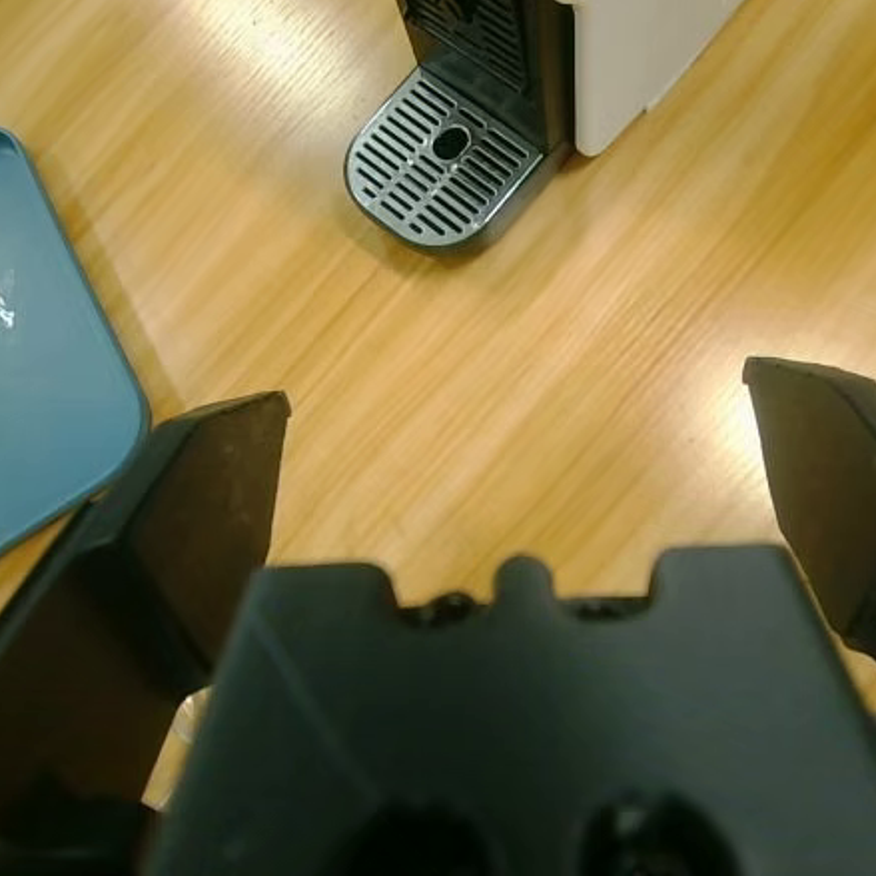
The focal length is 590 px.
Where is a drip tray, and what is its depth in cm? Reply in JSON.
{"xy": [436, 168], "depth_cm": 28.7}
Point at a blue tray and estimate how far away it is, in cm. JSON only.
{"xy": [6, 406], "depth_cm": 31.2}
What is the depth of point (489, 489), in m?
0.281
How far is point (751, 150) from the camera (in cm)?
29.9
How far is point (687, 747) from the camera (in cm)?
4.3
